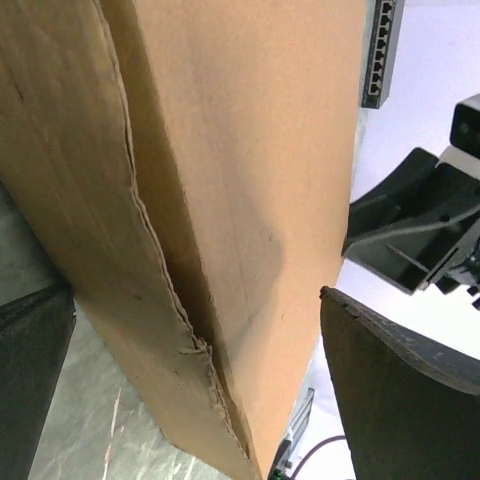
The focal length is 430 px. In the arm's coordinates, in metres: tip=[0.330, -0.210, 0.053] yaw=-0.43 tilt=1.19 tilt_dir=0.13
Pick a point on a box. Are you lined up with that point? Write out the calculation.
Box: at (157, 114)
Going straight down, the gripper lands at: (193, 293)
Error right in the image ~ -0.050 m
Error up in the image ~ 0.064 m
Image right, in the arm's axes = (cos(yaw), sin(yaw)) = (cos(-0.43), sin(-0.43)) = (0.909, -0.417)
Image up, in the arm's axes = (-sin(yaw), cos(yaw)) = (0.417, 0.909)
Move = error right * image right + error up * image up = -0.050 * (0.909, -0.417) + 0.064 * (0.417, 0.909) = (-0.019, 0.079) m
Target = tip + move = (0.330, -0.210) + (-0.019, 0.079) = (0.311, -0.131) m
Distance to move = sqrt((-0.019)**2 + 0.079**2) = 0.081 m
Lined up (within 0.02 m)? 0.081 >= 0.02, so no
